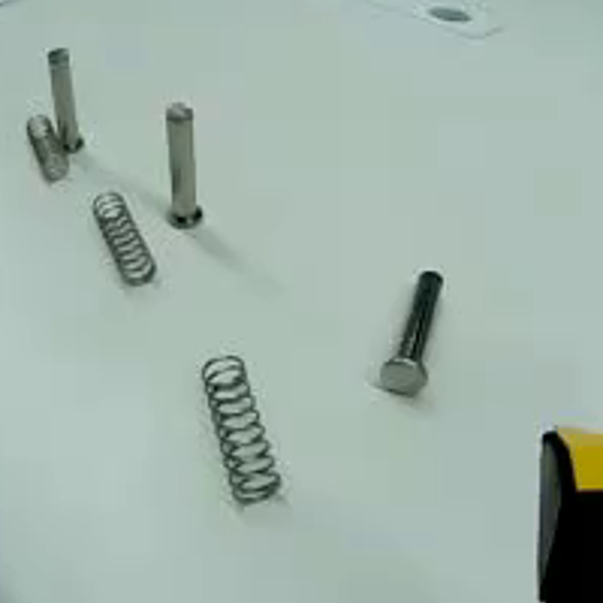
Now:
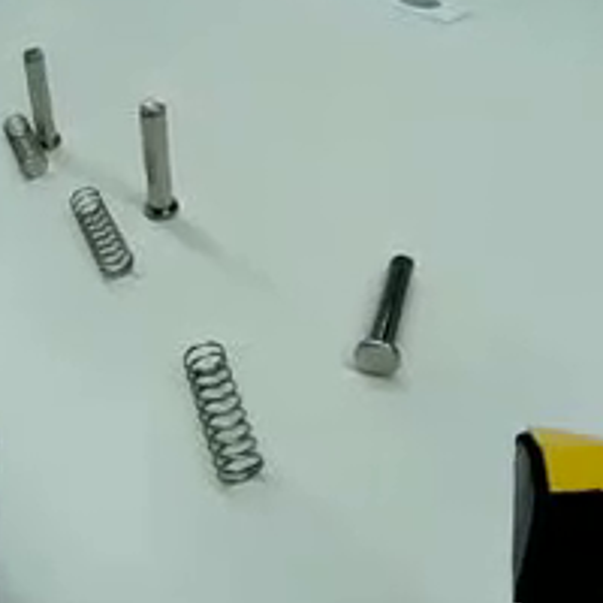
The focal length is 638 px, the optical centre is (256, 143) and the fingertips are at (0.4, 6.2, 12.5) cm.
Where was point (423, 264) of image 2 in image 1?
[449, 281]
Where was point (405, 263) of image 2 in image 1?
[434, 280]
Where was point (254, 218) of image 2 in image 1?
[277, 227]
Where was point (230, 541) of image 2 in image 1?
[243, 557]
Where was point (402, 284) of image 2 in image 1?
[430, 301]
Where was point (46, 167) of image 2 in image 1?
[68, 170]
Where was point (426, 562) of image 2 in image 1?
[445, 578]
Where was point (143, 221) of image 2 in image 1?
[166, 229]
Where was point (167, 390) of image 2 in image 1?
[184, 403]
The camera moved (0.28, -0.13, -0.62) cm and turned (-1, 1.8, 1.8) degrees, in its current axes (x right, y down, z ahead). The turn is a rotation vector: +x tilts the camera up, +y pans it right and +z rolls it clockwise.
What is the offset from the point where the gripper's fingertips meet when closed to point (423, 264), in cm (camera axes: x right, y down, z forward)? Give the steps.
Match in image 1: (449, 281)
Lens distortion: small
Without the rotation = (449, 281) rotated by (1, -1.8, -1.8) degrees = (431, 262)
Parallax in x = 431 - 423 = 8 px, too small to triangulate
Estimated depth ≈ 27.1 cm
Right of the camera ≈ 7.4 cm
Down from the camera ≈ 5.3 cm
From the fingertips = (right, down, depth) - fingertips = (7.4, 5.3, 27.1) - (0.4, 6.2, 12.5) = (7.0, -0.9, 14.6) cm
Is that point where the fingertips would close? no
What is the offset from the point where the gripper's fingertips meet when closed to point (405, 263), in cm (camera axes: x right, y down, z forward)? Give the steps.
Match in image 1: (434, 280)
Lens distortion: small
Without the rotation = (434, 280) rotated by (1, -1.8, -1.8) degrees = (416, 262)
Parallax in x = 416 - 405 = 11 px
Pixels from centre = 416 - 256 = 160 px
Depth = (focal length * move right - pixels from centre * move ahead) / parallax = (638 * 0.28 - 160 * (-0.62)) / 11 = (178.64 - (-99.2)) / 11 = 277.84 / 11 = 25.3 cm
Right of the camera ≈ 6.1 cm
Down from the camera ≈ 4.9 cm
From the fingertips = (right, down, depth) - fingertips = (6.1, 4.9, 25.3) - (0.4, 6.2, 12.5) = (5.7, -1.3, 12.8) cm
Is that point where the fingertips would close? no
